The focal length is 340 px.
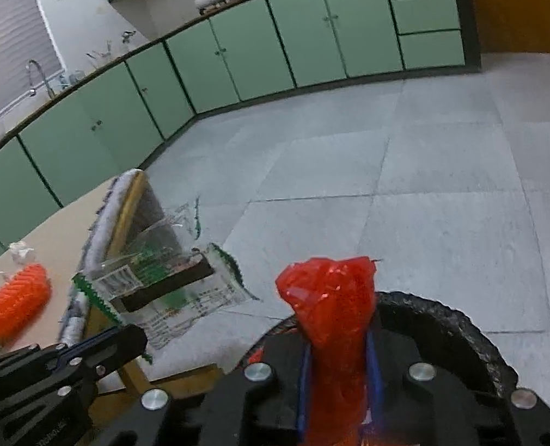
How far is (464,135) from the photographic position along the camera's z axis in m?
1.095

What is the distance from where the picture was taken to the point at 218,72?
7.316 ft

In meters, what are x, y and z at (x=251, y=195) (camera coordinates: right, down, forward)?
(-0.095, -0.109, 1.327)

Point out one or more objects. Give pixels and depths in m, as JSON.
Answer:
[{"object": "bin", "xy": [472, 340], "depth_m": 0.296}, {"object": "red plastic bag", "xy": [334, 307], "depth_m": 0.096}]

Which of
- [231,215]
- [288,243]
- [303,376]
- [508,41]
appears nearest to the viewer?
[303,376]

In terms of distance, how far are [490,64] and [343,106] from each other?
100.5cm

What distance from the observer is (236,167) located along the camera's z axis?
62.36 inches

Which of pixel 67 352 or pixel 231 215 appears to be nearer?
pixel 67 352

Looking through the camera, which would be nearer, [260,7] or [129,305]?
[129,305]

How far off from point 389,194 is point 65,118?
1795 mm

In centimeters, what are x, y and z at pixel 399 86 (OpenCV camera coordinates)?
(67.9, -78.9, 168.8)

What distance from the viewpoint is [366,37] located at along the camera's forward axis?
1.673 meters

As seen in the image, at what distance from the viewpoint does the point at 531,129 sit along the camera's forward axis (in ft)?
3.189

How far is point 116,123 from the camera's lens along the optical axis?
6.339 feet

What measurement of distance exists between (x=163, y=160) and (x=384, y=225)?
1.715 meters

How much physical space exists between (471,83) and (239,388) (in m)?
1.879

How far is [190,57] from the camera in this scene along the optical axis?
7.283 ft

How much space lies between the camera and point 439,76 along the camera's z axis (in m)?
1.628
